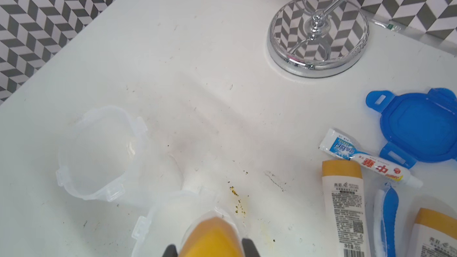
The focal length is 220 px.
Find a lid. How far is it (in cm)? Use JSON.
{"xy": [424, 125], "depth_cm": 26.5}
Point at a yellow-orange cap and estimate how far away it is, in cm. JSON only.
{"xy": [334, 167], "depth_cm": 25.7}
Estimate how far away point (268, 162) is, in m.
0.295
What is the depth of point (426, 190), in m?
0.247
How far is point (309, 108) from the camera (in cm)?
31.4
